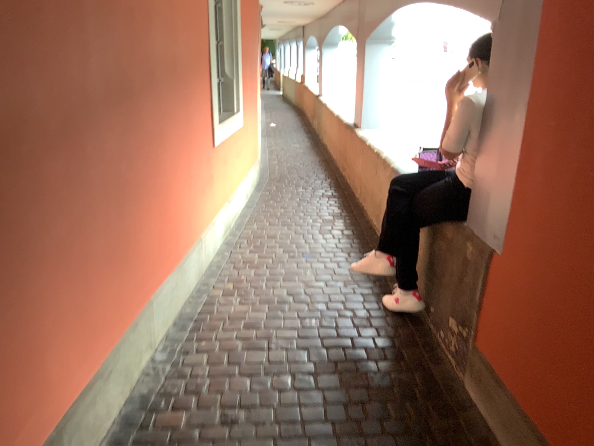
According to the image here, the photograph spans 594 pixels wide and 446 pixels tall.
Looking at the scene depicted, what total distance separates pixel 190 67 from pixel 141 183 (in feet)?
3.10

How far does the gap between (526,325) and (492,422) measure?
481 mm

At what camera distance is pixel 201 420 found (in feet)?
6.31

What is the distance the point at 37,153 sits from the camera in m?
1.35

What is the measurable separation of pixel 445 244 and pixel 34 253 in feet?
5.82

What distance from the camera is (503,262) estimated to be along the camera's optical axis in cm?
184

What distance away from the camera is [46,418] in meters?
1.44

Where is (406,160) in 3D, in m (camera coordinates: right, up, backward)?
(0.97, 0.54, -4.18)

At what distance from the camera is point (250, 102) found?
15.8 feet

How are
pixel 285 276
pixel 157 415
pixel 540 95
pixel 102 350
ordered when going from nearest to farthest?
pixel 540 95 < pixel 102 350 < pixel 157 415 < pixel 285 276

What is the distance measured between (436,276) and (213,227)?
62.5 inches

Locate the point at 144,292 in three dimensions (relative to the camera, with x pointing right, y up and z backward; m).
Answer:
(-0.67, -0.31, -2.21)

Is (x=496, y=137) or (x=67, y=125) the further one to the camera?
(x=496, y=137)

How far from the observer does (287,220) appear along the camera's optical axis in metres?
4.25

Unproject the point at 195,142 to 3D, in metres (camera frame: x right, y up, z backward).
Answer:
(-0.57, 0.48, -2.90)

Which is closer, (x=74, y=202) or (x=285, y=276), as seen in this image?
(x=74, y=202)

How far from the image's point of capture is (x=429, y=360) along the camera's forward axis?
7.61ft

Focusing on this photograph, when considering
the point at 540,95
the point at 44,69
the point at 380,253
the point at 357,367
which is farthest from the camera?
the point at 380,253

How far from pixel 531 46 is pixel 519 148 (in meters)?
0.34

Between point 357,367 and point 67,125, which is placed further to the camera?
point 357,367

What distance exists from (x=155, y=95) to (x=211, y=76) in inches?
45.1

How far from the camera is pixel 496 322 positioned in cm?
187

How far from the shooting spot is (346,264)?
132 inches
